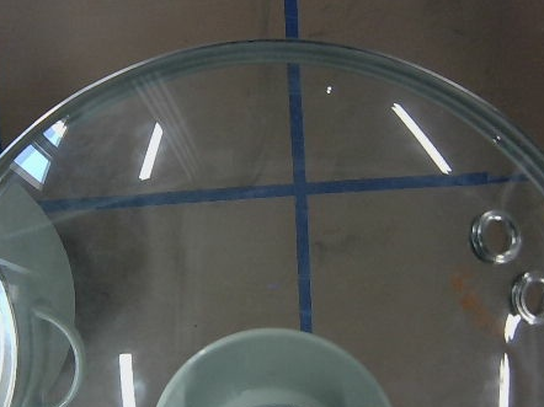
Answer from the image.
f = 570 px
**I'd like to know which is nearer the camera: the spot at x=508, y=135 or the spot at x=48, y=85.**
The spot at x=508, y=135

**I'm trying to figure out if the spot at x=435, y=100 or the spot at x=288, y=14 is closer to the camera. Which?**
The spot at x=435, y=100

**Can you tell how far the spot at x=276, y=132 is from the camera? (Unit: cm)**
Approximately 43.4 cm

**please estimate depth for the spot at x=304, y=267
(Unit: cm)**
Approximately 46.4 cm

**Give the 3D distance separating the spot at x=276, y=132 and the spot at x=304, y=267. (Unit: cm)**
Approximately 11.3 cm

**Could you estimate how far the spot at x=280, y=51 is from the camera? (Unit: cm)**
Approximately 19.2 cm

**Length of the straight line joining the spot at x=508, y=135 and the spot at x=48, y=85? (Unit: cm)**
Approximately 36.3 cm

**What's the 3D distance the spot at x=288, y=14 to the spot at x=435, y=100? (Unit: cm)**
Approximately 28.0 cm

